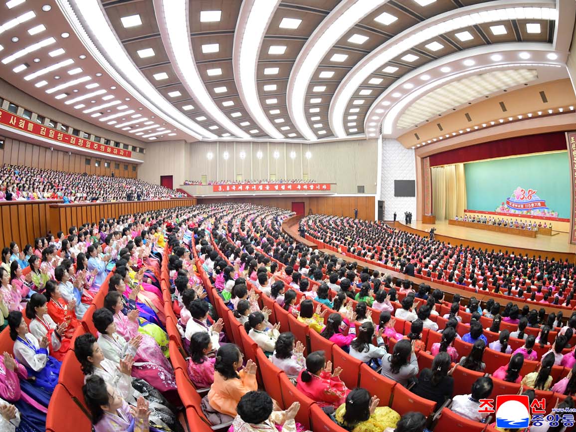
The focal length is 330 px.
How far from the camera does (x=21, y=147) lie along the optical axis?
41.0 feet

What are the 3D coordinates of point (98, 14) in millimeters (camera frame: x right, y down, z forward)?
(-4116, -4376, 7039)

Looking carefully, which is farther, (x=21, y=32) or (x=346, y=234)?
(x=346, y=234)

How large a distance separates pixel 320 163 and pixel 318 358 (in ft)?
70.8

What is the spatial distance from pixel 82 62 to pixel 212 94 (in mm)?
4657

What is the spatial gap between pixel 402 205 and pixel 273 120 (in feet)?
29.9

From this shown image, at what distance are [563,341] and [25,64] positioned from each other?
12.7 m

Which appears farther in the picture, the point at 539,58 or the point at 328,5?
the point at 539,58

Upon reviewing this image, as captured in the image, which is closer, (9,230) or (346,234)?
(9,230)

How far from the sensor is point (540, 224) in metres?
15.0

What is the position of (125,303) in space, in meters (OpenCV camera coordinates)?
(-1.31, 0.70, 2.61)

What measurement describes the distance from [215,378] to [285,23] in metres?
7.98

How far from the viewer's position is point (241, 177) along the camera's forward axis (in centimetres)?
2265

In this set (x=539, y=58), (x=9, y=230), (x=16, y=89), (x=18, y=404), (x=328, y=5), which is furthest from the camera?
(x=16, y=89)

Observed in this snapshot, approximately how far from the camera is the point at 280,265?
5491mm

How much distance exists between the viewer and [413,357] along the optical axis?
2.17m

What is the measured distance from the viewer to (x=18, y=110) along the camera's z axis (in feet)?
37.2

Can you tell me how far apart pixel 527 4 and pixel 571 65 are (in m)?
2.36

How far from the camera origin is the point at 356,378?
2073 millimetres

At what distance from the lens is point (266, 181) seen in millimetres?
21181

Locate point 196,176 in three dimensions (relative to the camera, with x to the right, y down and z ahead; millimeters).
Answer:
(-6153, -2613, 21869)

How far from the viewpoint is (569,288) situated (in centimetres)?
654

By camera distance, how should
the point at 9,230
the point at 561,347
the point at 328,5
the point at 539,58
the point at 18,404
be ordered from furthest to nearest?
the point at 539,58
the point at 328,5
the point at 9,230
the point at 561,347
the point at 18,404
